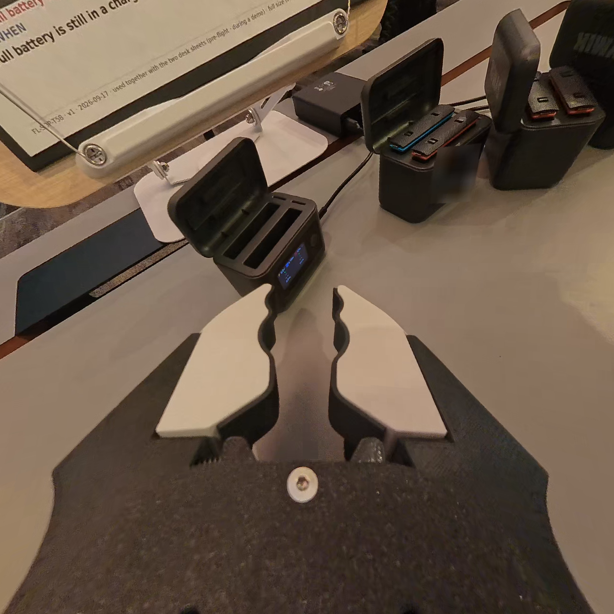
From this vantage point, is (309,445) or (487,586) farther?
(309,445)

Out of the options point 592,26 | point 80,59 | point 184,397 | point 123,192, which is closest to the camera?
point 184,397

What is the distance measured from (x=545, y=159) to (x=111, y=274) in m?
0.39

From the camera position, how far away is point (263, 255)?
0.18 meters

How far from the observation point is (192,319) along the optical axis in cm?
21.5

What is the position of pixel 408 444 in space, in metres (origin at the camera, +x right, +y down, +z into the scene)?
(0.024, 0.032, 0.060)

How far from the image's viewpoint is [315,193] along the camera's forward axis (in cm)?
26.4

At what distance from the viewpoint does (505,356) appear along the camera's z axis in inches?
6.00

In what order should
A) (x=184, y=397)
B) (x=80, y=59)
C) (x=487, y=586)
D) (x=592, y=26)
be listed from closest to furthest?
(x=487, y=586) → (x=184, y=397) → (x=80, y=59) → (x=592, y=26)

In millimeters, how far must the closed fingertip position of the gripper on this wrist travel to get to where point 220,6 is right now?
193

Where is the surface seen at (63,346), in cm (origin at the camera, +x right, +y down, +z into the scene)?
(-21.8, 3.5, 23.1)

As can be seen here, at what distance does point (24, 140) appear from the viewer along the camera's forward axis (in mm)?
152

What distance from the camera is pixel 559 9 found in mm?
349

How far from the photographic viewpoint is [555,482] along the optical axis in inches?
4.75

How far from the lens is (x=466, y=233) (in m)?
0.20

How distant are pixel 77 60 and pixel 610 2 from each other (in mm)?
328

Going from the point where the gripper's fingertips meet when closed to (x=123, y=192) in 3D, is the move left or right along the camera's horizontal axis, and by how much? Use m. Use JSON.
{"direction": "left", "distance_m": 0.249}

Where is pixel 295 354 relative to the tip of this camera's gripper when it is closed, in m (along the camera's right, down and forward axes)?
(-0.007, 0.042, 0.037)

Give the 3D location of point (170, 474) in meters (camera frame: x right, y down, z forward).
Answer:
(-0.028, 0.035, 0.054)

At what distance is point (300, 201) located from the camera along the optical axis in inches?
7.30

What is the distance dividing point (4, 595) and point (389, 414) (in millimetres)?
245

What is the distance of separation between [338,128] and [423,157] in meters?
0.16

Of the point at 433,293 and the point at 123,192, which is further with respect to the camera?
the point at 123,192

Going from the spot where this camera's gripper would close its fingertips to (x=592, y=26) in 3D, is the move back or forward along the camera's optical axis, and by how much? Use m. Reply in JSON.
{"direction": "forward", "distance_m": 0.030}

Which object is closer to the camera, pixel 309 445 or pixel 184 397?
pixel 184 397

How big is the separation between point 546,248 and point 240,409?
0.23m

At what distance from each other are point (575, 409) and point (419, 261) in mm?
120
